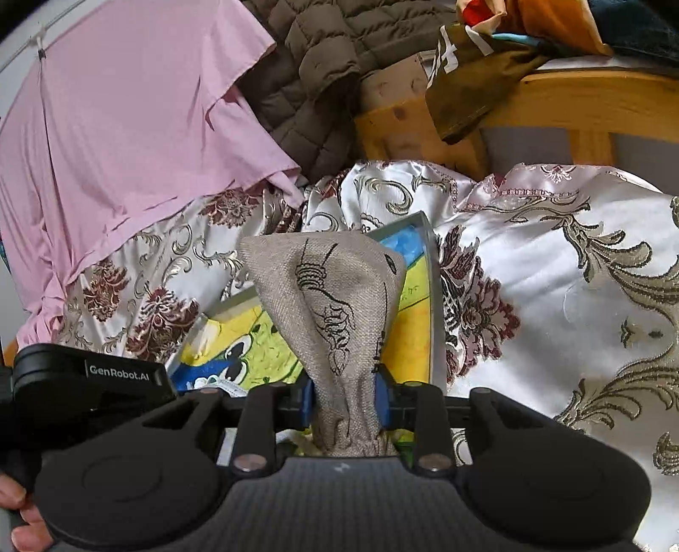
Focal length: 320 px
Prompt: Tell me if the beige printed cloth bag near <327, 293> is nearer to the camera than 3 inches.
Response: no

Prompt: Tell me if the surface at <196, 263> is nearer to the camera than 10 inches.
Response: no

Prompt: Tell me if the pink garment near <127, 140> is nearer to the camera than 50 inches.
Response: yes

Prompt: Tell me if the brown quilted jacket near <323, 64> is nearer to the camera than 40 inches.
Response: yes

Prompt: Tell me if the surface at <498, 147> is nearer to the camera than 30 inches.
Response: yes

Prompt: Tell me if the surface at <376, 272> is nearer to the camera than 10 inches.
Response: yes

